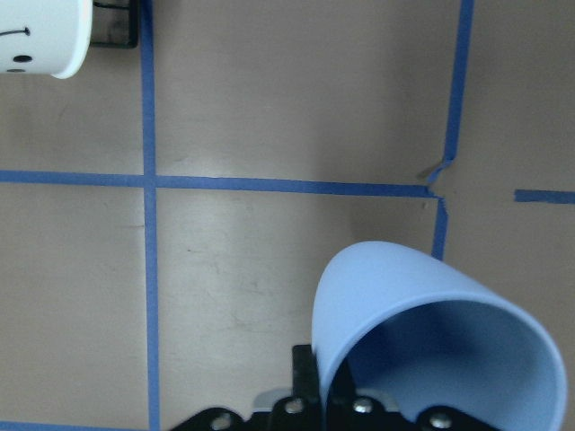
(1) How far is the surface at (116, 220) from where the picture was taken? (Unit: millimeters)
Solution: 347 mm
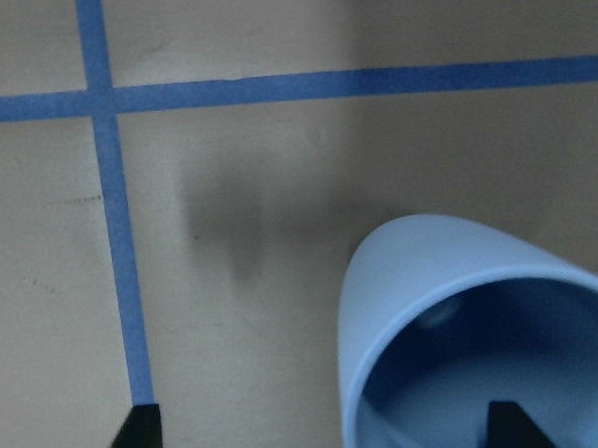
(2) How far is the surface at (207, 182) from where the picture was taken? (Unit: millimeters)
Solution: 215 mm
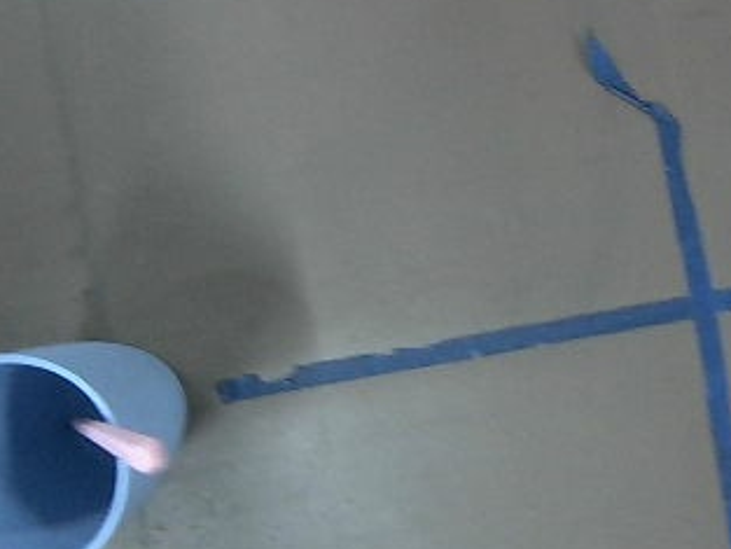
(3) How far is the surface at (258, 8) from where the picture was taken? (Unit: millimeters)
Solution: 461 mm
